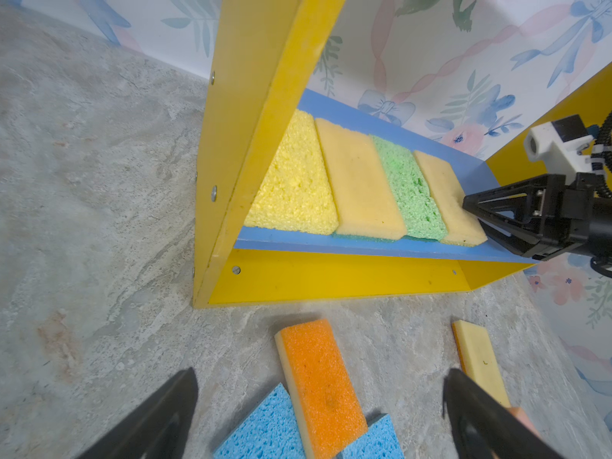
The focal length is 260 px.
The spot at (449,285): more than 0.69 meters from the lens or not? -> no
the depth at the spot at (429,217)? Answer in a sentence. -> In camera coordinates, the spot at (429,217) has a depth of 0.256 meters.
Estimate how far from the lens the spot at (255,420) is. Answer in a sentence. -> The camera's distance to the spot at (255,420) comes out to 0.235 meters.
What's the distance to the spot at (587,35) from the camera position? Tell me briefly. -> The depth of the spot at (587,35) is 0.499 meters.
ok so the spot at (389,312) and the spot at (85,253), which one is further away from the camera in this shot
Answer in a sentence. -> Comparing the spot at (389,312) with the spot at (85,253), the object at greater depth is the spot at (389,312).
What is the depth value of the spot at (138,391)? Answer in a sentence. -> From the lens, the spot at (138,391) is about 0.225 meters away.
